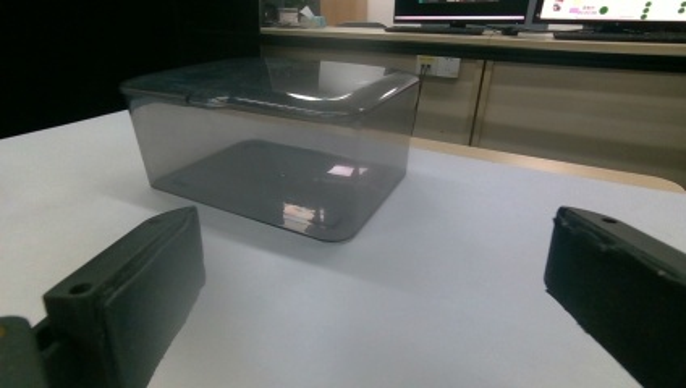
(1) What distance is there between the spot at (206,215) and the box @ (275,141) (cm)?
Solution: Best guess: 10.3 centimetres.
(2) How far does the camera sit from the box @ (275,141) (cm)?
Solution: About 25.0 centimetres.
(3) how far away is the spot at (266,295) from the spot at (67,207)
(Unit: cm)
Solution: Straight line: 22.1 centimetres.
(4) distance camera the spot at (416,351)
(Unit: cm)
Solution: It's roughly 18.5 centimetres from the lens.
